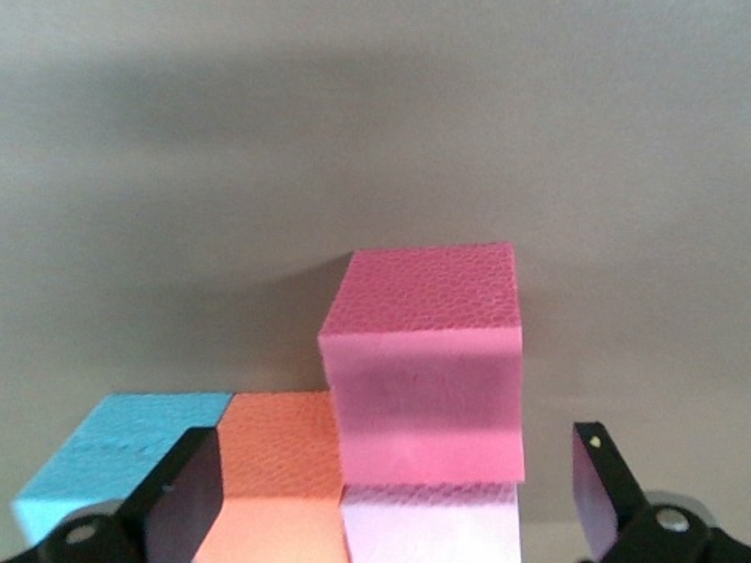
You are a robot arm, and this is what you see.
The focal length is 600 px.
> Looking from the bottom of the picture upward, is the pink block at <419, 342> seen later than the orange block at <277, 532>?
yes
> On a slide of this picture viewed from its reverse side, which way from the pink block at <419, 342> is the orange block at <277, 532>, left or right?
right
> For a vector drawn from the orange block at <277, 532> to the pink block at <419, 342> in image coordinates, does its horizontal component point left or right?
right
